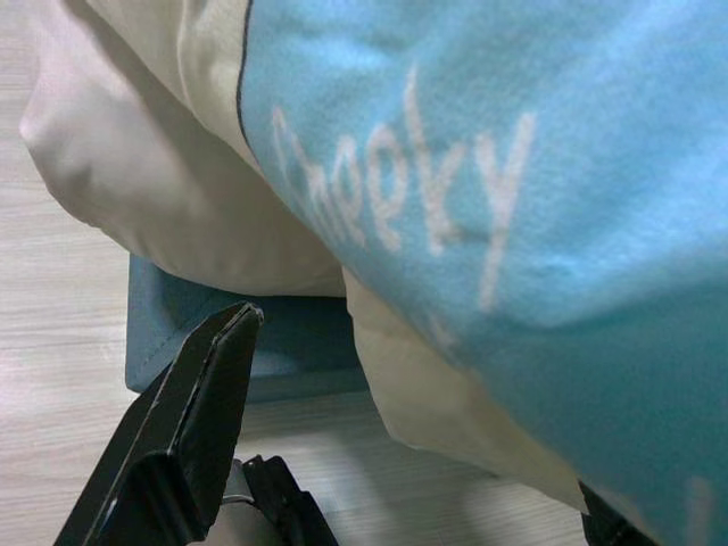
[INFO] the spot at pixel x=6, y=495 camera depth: 0.465 m
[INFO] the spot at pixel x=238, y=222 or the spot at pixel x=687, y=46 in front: The spot at pixel x=687, y=46
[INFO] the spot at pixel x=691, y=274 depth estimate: 0.044 m
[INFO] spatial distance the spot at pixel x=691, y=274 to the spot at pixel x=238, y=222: 0.177 m
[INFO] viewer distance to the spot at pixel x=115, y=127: 0.170 m
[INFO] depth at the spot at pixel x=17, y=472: 0.474 m
